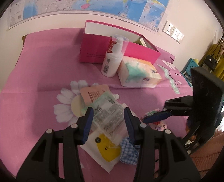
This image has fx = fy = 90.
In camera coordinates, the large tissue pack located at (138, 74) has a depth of 7.9 inches.
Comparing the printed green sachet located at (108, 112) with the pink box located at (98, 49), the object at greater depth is the pink box.
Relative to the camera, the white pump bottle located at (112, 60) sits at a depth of 7.9 inches.
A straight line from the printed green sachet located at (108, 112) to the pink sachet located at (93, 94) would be 2.0 inches long.
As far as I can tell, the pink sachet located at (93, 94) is 7.0 inches from the camera.
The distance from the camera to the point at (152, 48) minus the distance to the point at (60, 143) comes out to 7.5 inches.
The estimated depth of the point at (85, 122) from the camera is 3.2 inches.
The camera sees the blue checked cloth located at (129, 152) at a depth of 4.3 inches.
